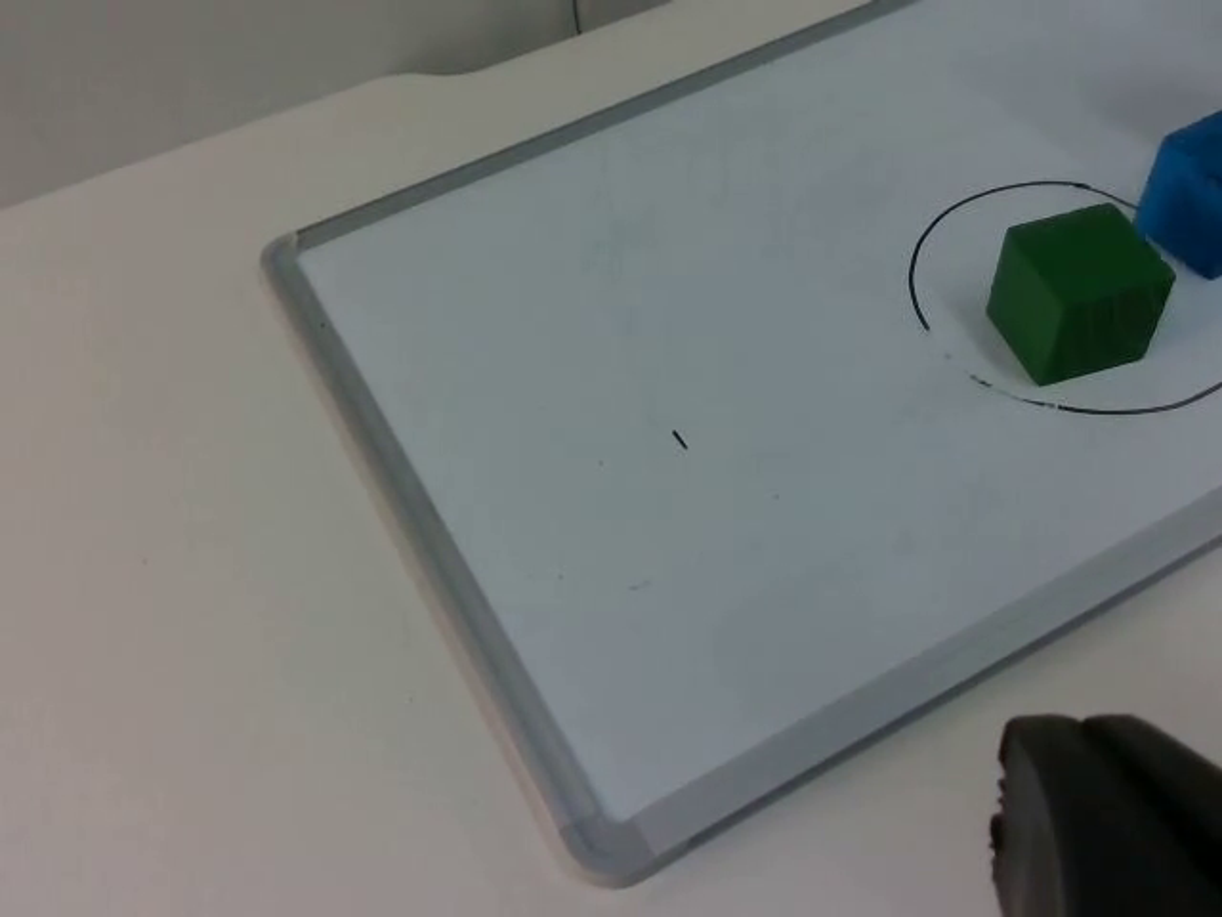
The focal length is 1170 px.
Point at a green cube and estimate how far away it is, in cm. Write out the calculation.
Pixel: (1083, 285)
Endpoints: (990, 316), (1169, 269)
Size in the image = sqrt((1169 - 990)**2 + (316 - 269)**2) = 185 px
Real size ~ 7.4 cm
Distance = focal length * real size / size in the image = 1170 * 7.4 / 185 = 46.8 cm
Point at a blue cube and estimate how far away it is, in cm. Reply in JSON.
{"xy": [1180, 201], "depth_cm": 51.8}
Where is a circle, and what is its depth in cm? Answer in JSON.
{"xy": [951, 266], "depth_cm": 56.3}
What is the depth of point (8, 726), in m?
0.455
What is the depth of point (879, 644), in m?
0.437
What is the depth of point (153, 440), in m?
0.546
